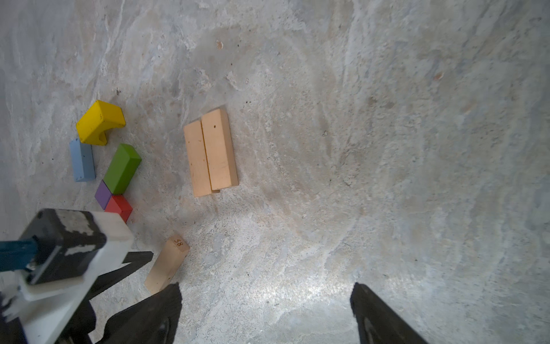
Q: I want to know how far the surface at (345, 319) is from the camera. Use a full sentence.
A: The camera is separated from the surface at (345, 319) by 6.6 inches.
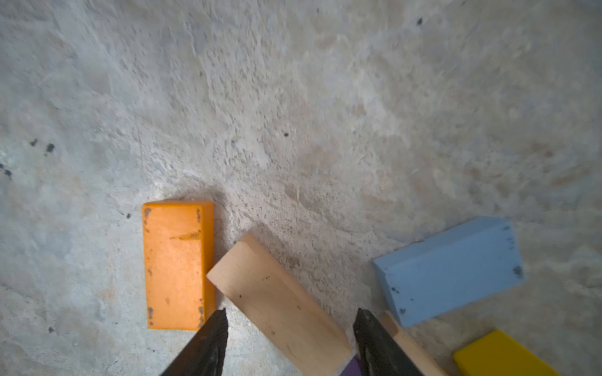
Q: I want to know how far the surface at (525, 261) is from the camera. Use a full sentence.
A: The camera is separated from the surface at (525, 261) by 4.4 inches.
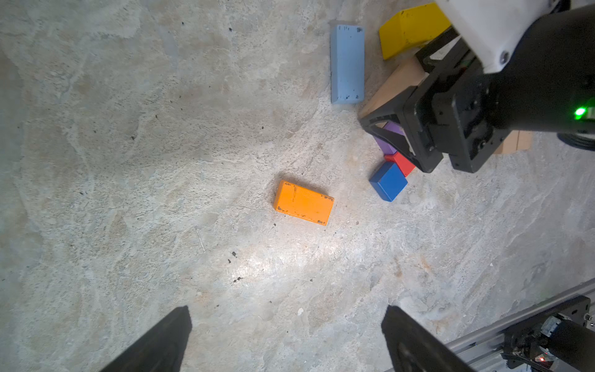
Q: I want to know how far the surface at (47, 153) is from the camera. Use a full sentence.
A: The camera is separated from the surface at (47, 153) by 6.4 inches.
